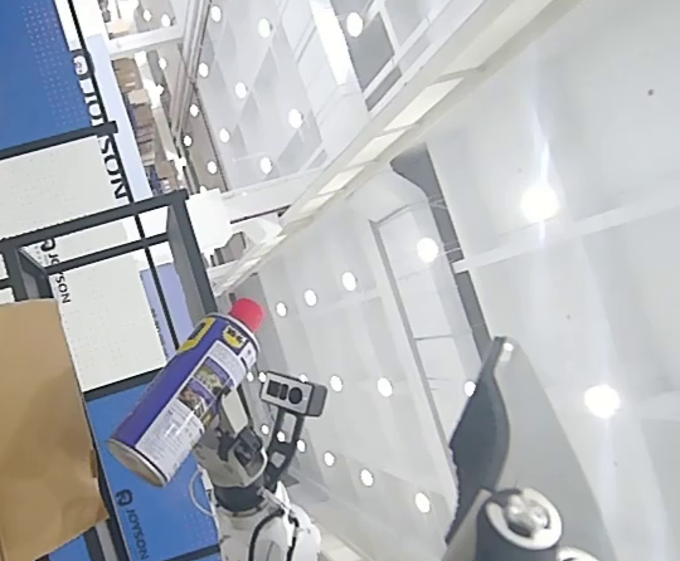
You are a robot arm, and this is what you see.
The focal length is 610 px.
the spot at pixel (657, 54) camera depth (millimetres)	4791
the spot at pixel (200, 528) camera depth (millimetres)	3075
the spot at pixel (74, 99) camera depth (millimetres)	3198
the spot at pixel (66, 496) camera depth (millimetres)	501
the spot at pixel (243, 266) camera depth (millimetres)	6739
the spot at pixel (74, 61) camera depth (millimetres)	3218
